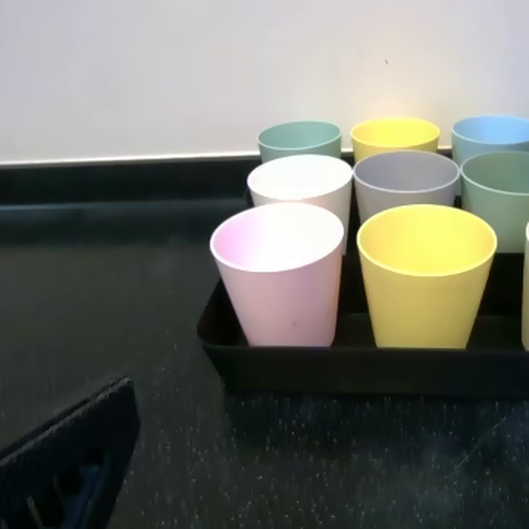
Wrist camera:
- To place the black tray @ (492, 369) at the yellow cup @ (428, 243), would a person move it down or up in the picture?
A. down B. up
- B
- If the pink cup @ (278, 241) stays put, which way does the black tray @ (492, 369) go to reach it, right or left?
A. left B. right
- A
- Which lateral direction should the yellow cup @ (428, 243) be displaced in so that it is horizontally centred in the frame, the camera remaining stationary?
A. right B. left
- B
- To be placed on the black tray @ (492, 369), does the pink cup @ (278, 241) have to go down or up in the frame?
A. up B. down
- B
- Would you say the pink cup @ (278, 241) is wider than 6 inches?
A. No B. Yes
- A
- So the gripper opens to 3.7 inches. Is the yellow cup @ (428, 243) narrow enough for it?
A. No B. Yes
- B
